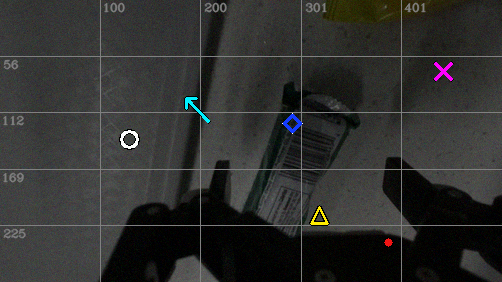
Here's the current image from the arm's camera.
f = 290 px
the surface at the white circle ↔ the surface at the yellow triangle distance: 5.7in.
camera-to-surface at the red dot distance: 3.5in.
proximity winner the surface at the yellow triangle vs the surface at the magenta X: The surface at the magenta X.
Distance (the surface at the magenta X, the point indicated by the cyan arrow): 6.3in.
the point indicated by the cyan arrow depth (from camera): 6.1in.
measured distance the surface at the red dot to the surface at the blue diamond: 3.3in.
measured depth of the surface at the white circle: 7.0in.
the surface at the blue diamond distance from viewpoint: 6.3in.
